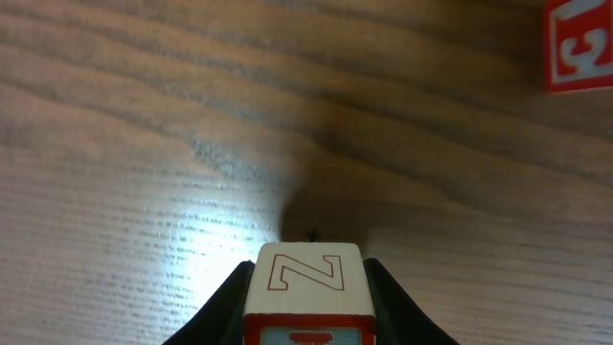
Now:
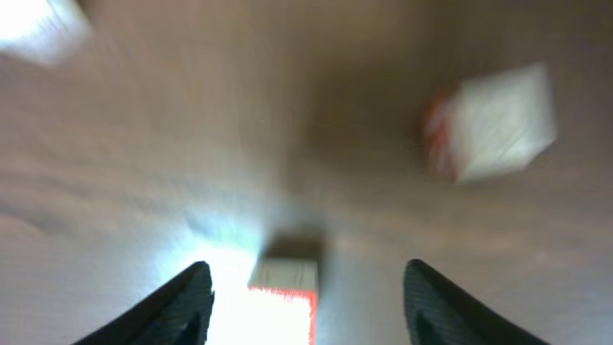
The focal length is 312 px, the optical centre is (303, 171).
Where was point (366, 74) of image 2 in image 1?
out of view
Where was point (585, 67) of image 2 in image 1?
out of view
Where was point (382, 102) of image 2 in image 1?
out of view
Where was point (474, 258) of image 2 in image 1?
[588, 216]
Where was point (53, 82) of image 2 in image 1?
out of view
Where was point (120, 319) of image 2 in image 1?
on the gripper
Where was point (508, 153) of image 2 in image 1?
out of view
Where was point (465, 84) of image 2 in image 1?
out of view
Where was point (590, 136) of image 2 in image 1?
out of view
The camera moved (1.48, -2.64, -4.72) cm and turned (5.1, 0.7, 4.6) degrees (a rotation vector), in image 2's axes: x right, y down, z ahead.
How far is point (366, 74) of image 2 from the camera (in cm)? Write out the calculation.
Match in image 1: out of view, so can't triangulate
Estimated depth ≈ 15.2 cm
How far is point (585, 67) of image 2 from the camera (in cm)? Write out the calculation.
Match in image 1: out of view, so can't triangulate
Estimated depth ≈ 14.9 cm
